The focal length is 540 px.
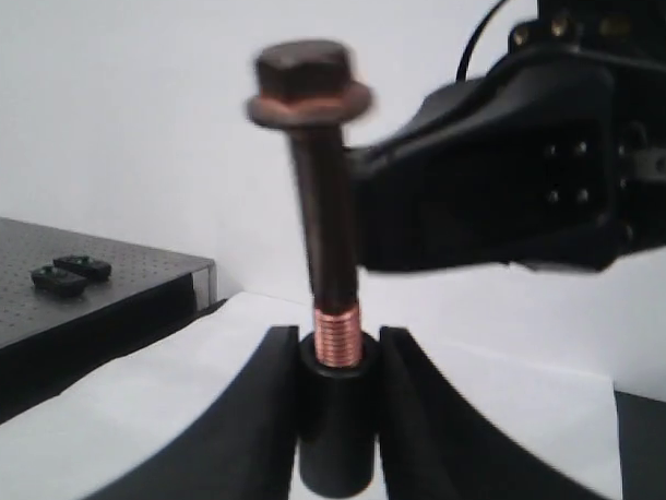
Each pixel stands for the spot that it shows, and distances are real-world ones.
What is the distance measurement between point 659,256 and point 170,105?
730 millimetres

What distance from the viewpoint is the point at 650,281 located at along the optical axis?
2.135 feet

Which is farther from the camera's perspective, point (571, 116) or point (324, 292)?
point (571, 116)

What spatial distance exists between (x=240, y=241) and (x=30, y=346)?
0.341 meters

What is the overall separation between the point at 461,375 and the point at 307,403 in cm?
63.0

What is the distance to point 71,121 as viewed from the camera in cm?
97.1

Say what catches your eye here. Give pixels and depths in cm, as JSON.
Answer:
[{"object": "short black sleeve", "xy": [335, 431], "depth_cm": 10.7}, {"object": "dark bolt", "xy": [323, 213], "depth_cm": 8.8}]

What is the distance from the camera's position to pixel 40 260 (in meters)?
0.879

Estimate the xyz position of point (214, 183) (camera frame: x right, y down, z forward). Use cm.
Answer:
(-19.4, -10.8, 87.8)

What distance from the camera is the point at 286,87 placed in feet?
0.247

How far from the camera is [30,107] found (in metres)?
1.003

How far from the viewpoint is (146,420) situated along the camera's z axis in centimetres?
59.7

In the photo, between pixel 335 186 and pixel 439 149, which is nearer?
pixel 335 186

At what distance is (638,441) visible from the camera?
1.945 feet

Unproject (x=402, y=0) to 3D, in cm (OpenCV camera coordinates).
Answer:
(8.9, -32.0, 67.9)

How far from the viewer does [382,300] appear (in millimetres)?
805

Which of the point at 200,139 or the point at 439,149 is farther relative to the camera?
the point at 200,139

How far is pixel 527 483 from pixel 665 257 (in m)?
0.678
